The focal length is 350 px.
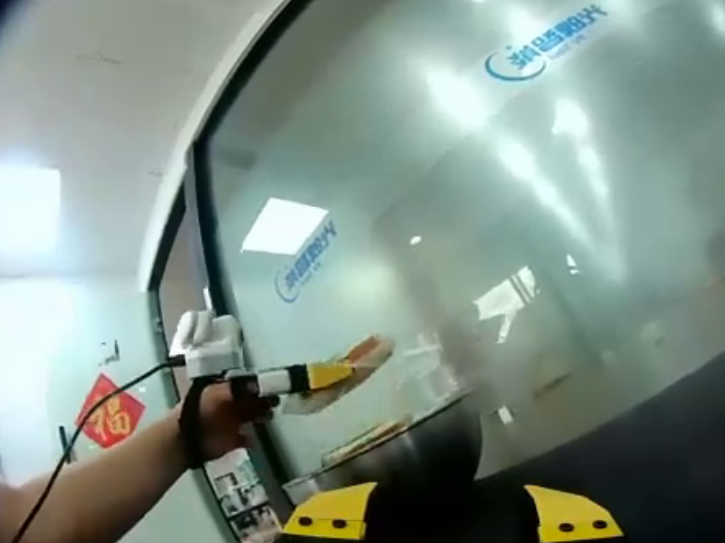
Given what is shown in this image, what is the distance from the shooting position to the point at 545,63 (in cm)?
42.9

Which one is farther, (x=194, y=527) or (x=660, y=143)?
(x=194, y=527)

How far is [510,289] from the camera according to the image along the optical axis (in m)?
0.46

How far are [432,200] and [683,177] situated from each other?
0.39 m

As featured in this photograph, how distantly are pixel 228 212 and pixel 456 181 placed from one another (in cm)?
79.6

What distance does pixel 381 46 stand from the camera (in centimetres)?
67.2

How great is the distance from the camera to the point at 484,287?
1.580 ft

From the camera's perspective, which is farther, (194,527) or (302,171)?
(194,527)

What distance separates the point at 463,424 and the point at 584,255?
0.27 m

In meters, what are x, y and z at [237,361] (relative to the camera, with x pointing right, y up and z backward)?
(-0.136, -0.089, -0.342)

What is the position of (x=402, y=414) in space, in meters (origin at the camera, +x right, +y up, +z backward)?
(0.065, -0.249, -0.570)

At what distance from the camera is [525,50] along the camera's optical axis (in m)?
0.45

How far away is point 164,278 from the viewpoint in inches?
66.28

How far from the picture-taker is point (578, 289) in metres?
0.39

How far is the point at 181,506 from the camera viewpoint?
1207 millimetres

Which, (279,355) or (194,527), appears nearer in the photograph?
(279,355)

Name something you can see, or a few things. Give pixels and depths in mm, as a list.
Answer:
- metal bowl (427, 438): 311 mm

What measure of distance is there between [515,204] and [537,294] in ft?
0.44
